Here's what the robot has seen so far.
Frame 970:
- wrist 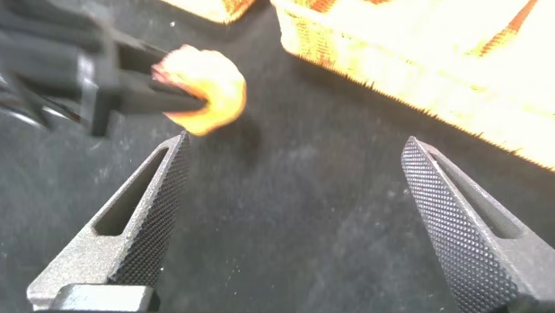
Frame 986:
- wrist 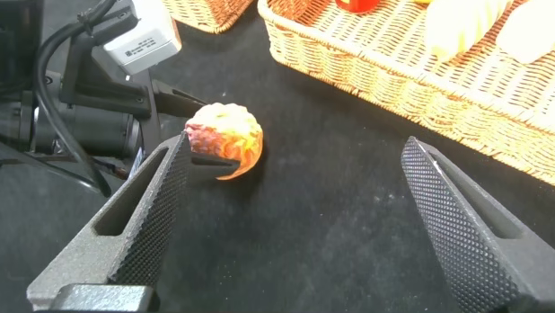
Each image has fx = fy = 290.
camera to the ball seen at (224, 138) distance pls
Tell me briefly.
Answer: 10.5 in from the camera.
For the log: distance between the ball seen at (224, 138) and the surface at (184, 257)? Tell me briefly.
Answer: approx 4.8 in
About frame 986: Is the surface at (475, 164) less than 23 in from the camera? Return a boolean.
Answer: True
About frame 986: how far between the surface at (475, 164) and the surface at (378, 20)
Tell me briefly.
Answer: Around 8.0 in.
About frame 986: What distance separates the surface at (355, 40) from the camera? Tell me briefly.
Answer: Around 13.7 in.
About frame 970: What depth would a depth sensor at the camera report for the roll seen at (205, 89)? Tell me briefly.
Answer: Its depth is about 9.6 in.
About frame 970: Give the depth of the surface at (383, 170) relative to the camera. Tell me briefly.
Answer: Roughly 10.7 in from the viewpoint.
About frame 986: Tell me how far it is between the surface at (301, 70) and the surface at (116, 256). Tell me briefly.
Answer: It comes to 12.1 in.
